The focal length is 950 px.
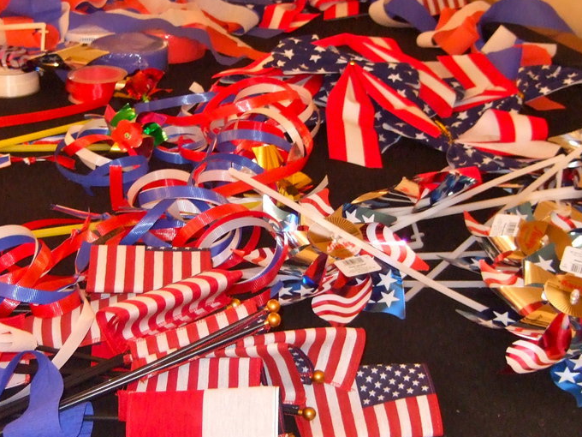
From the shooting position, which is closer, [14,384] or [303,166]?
[14,384]

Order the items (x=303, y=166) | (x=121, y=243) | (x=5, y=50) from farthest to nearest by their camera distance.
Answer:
1. (x=5, y=50)
2. (x=303, y=166)
3. (x=121, y=243)

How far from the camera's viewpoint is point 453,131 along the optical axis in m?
1.45

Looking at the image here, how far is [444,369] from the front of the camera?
3.11 ft

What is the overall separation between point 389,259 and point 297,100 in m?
0.46

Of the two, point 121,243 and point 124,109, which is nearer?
point 121,243

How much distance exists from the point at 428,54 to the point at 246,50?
34 centimetres

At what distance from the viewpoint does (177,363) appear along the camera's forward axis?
2.87 ft

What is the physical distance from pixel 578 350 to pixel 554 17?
1007mm

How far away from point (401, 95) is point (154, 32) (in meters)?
0.55

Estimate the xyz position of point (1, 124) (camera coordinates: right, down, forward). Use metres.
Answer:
(-0.46, -0.15, 1.46)

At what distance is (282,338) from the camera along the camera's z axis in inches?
36.2

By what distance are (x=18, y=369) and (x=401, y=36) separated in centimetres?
121

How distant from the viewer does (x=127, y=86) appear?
5.11ft

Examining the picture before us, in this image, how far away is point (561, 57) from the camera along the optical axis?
65.4 inches

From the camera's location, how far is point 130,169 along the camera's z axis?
1.29m

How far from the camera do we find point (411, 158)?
1.39 metres

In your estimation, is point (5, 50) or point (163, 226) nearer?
point (163, 226)

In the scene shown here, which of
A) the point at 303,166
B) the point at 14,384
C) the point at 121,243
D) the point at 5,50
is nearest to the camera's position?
the point at 14,384

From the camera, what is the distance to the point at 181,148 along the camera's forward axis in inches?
54.5

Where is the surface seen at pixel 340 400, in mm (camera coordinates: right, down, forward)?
(44, 165, 873)

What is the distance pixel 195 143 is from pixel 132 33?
45cm

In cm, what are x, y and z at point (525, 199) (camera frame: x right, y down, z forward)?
(29, -2, 119)
